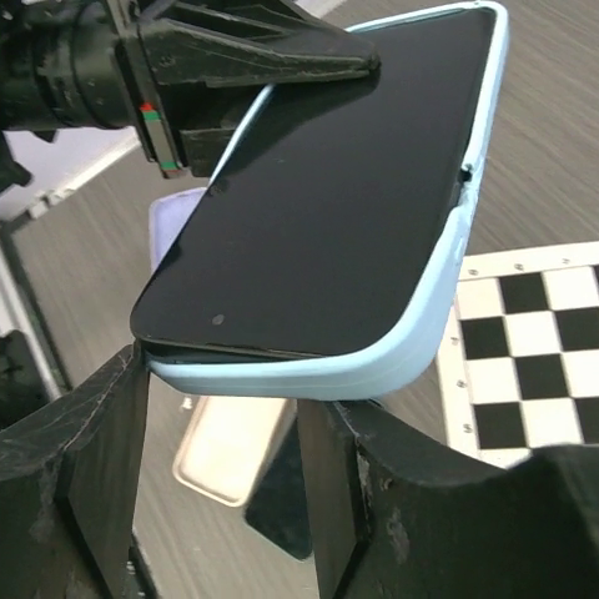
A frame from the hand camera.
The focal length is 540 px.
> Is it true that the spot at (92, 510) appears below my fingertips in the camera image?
yes
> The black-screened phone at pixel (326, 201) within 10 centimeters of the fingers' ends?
yes
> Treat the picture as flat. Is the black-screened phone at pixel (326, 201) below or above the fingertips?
above
